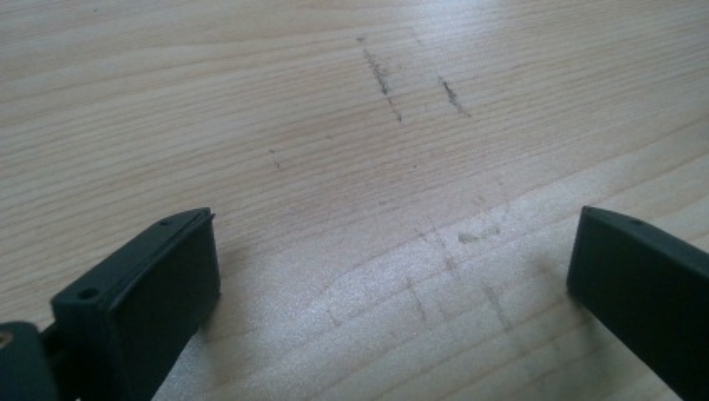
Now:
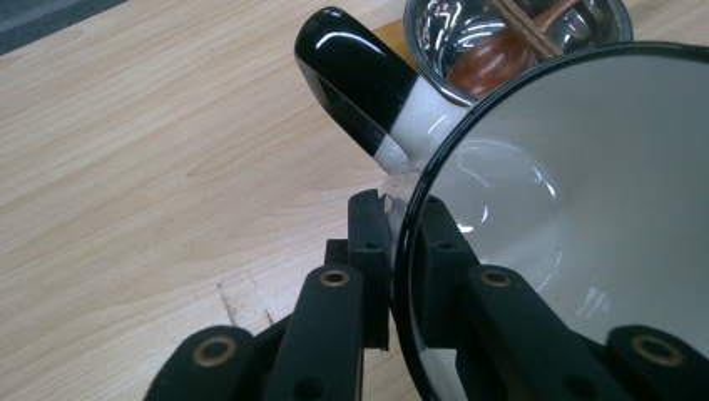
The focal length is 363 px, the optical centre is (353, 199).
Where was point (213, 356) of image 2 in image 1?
on the gripper
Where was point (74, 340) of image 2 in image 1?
[112, 77]
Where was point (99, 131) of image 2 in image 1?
out of view
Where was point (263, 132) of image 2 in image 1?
out of view
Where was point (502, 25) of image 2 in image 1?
out of view
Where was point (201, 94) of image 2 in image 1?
out of view
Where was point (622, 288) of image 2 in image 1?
out of view
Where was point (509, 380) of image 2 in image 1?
on the gripper
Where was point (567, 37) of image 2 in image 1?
out of view
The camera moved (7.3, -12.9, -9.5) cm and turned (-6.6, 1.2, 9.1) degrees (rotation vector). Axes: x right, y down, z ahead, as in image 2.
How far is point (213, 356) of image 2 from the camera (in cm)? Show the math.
In image 1: it moves with the camera, so can't triangulate
Depth ~ 5.6 cm
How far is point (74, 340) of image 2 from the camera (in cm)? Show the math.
In image 1: (112, 77)
Lens distortion: small
Corrected for the turn = (112, 77) rotated by (6.6, -1.2, -9.1) degrees = (70, 70)
Parallax in y = 70 - 340 = -270 px
Pixels from centre = 70 - 199 = -129 px
Depth = (focal length * move down - pixels from centre * move ahead) / parallax = (363 * (-12.9) - (-129) * (-9.5)) / (-270) = (-4682.7 - 1225.5) / (-270) = -5908.2 / (-270) = 21.9 cm
